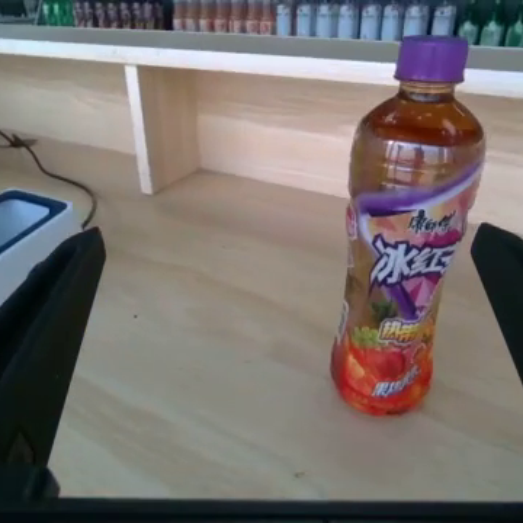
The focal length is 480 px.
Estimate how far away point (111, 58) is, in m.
0.527
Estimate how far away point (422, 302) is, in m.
0.259
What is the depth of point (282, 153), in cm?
57.6
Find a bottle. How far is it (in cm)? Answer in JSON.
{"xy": [419, 144], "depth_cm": 21.4}
